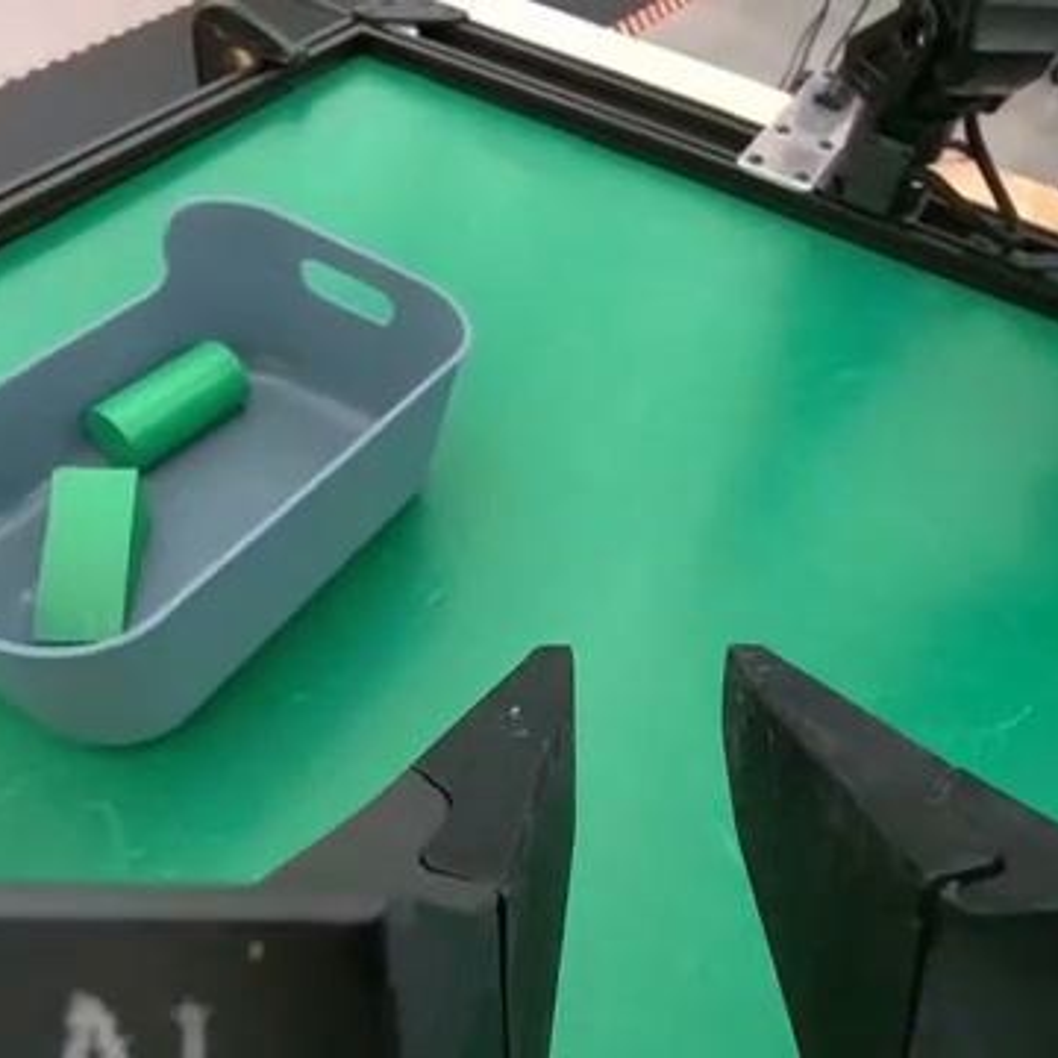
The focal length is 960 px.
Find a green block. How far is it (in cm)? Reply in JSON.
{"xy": [86, 571], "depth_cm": 34.3}
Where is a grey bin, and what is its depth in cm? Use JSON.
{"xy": [289, 512], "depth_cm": 29.1}
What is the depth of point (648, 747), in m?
0.35
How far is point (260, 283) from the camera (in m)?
0.41
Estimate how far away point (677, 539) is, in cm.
41.8
